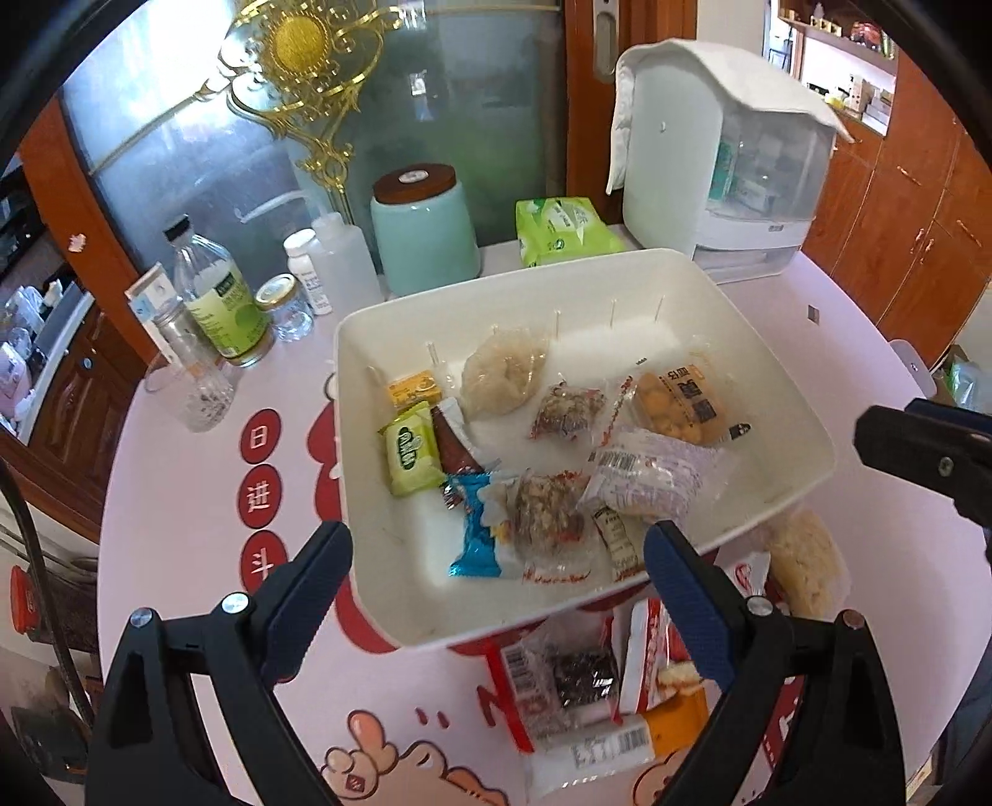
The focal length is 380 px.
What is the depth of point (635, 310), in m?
0.353
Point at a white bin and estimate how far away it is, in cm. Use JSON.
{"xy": [620, 273], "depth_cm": 31.3}
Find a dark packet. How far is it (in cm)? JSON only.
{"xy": [583, 674], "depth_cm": 19.5}
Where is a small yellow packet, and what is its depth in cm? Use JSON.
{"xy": [415, 385], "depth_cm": 32.2}
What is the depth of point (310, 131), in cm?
29.7
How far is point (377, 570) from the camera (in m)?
0.201
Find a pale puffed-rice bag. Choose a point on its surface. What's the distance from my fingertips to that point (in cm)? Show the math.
Where the fingertips would meet: at (492, 519), depth: about 13.1 cm
Pale puffed-rice bag: at (503, 379), depth: about 29.8 cm
Forward = object depth - fingertip depth = 29.8 - 13.1 = 16.7 cm
Right of the fingertips: about 0.8 cm
Down from the fingertips: about -6.7 cm
Straight-line distance = sqrt(forward^2 + right^2 + down^2) = sqrt(16.7^2 + 0.8^2 + (-6.7)^2) = 18.0 cm
